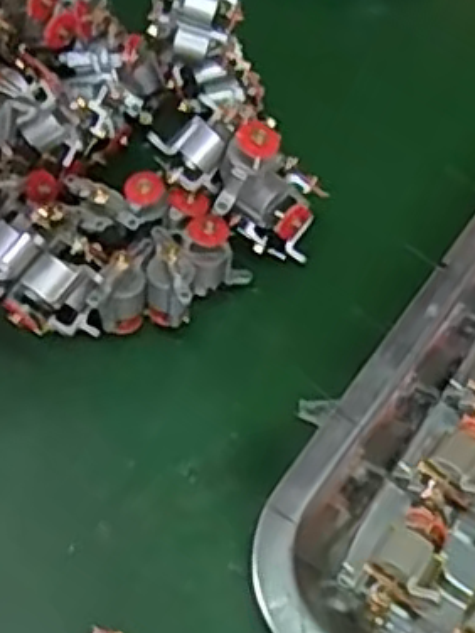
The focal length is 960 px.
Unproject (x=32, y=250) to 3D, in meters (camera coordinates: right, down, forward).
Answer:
(-0.067, -0.022, 0.322)

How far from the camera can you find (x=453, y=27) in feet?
1.499

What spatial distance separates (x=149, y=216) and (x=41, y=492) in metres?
0.105

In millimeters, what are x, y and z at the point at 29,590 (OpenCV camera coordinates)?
(-61, 81, 298)

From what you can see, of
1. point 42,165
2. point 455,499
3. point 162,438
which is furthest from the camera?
point 42,165

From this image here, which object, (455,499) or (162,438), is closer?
(455,499)

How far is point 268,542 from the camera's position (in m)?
0.285

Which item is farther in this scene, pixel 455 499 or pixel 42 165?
pixel 42 165

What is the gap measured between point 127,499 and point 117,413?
0.032m

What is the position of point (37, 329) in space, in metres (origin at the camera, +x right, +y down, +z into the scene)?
(-0.067, 0.004, 0.332)

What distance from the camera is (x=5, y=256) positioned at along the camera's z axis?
321 mm

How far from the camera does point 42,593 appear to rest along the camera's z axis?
0.975 feet

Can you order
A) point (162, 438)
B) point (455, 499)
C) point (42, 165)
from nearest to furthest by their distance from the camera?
point (455, 499), point (162, 438), point (42, 165)

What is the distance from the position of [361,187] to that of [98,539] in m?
0.165

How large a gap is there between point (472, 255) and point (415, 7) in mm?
189

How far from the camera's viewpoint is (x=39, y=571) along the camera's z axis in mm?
301

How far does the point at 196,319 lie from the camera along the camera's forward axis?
1.158ft

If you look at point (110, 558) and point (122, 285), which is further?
point (122, 285)

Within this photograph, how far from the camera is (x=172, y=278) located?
326 millimetres

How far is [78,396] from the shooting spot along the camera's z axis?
0.338 m

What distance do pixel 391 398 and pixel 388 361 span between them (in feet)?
0.043

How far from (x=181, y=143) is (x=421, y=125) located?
4.72 inches

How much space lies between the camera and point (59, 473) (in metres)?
0.320
